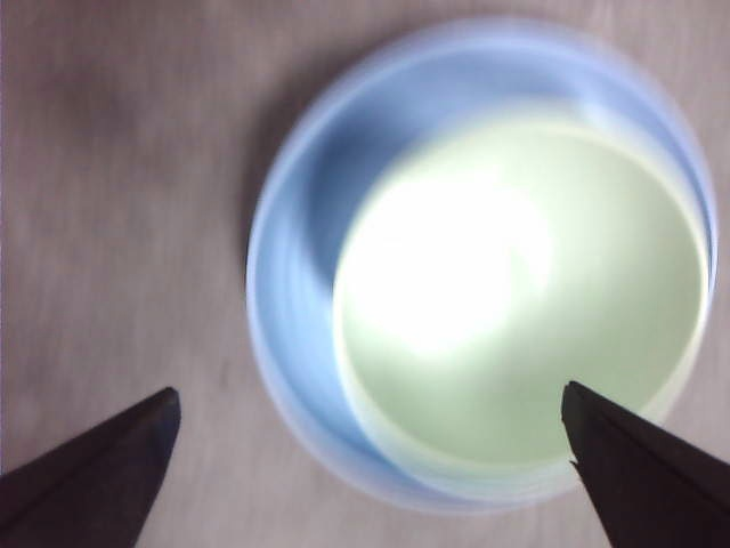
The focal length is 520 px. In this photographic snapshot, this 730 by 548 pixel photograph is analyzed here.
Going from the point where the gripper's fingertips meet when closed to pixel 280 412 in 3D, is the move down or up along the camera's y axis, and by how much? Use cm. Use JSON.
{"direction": "down", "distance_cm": 3.2}

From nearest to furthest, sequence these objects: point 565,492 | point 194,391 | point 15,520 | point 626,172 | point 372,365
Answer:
point 15,520, point 626,172, point 372,365, point 194,391, point 565,492

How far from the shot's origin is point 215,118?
206mm

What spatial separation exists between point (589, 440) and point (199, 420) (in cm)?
17.3

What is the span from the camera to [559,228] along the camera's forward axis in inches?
8.68

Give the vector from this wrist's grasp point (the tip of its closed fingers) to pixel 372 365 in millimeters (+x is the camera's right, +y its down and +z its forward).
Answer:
(-1, 5, 76)

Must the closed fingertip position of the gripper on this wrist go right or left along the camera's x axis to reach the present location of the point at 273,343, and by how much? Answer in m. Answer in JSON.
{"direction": "left", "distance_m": 0.041}

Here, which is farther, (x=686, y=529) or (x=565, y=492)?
(x=565, y=492)

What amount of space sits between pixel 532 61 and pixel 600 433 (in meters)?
0.16

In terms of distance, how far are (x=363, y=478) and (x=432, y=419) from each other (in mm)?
56

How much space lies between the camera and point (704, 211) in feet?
0.80

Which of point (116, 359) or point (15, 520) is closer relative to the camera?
point (15, 520)

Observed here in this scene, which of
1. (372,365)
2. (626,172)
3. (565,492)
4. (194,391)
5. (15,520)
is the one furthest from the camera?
(565,492)

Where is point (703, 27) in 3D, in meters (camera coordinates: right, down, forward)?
(0.149, -0.112, 0.234)

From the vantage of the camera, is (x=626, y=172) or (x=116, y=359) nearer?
(x=626, y=172)

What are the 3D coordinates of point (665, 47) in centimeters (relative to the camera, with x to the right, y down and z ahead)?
(13.1, -10.2, 23.3)

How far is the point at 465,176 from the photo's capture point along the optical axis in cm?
20.9

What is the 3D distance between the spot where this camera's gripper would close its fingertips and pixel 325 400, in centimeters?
10.0

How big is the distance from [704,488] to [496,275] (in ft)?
0.53

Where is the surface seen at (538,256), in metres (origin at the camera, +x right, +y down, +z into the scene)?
(0.074, -0.008, 0.233)

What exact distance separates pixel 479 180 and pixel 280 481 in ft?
0.53

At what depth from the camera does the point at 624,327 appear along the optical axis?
20.7cm

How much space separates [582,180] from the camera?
0.629 feet

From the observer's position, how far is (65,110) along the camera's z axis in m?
0.20

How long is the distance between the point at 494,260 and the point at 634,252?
5.7 cm

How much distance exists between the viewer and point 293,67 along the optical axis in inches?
8.20

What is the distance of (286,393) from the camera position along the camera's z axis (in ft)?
0.70
